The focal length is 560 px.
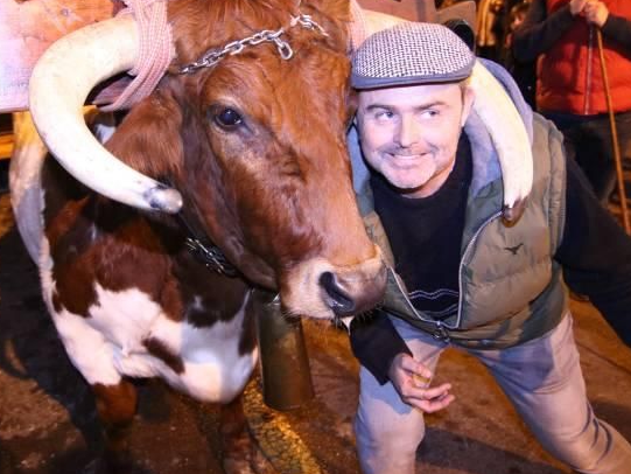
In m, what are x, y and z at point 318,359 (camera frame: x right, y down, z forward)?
(0.02, 0.83, 3.84)

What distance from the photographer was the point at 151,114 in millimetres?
1629

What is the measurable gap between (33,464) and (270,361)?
1.43m

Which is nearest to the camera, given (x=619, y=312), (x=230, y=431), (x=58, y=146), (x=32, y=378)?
(x=58, y=146)

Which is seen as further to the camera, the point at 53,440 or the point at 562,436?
the point at 53,440

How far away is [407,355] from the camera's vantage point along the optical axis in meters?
1.88

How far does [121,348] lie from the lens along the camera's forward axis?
7.83 feet

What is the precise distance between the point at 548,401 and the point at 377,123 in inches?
48.1

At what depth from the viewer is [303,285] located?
1462 millimetres

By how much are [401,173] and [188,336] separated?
1175 mm

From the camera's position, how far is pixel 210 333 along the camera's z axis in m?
2.35

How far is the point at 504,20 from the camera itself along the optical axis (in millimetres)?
10158

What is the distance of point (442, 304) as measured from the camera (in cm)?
207

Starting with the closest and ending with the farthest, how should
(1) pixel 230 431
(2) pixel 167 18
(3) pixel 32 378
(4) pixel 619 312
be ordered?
1. (2) pixel 167 18
2. (4) pixel 619 312
3. (1) pixel 230 431
4. (3) pixel 32 378

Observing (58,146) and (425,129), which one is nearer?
(58,146)

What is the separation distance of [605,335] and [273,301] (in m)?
2.80

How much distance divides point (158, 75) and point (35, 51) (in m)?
0.34

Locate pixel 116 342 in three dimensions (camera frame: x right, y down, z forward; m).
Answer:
(-0.88, 0.46, 2.38)

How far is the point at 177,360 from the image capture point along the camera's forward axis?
2.35 meters

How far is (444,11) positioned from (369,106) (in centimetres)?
97

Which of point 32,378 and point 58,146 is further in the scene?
point 32,378

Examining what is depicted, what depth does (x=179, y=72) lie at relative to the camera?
157 cm

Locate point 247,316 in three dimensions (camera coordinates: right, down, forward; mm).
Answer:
(-314, 366, 2547)
